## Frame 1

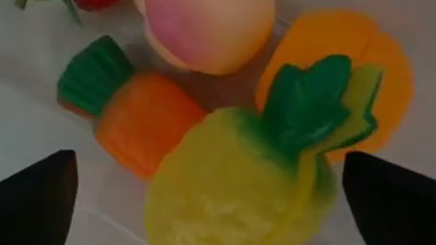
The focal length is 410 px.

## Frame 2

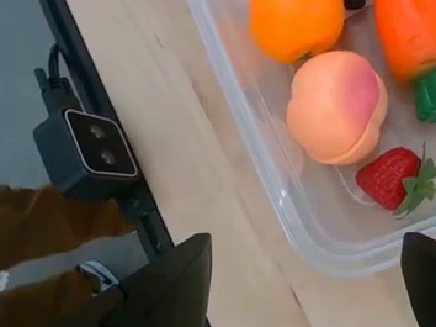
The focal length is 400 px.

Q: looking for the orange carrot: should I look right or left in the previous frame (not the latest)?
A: left
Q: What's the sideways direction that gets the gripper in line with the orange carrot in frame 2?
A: right
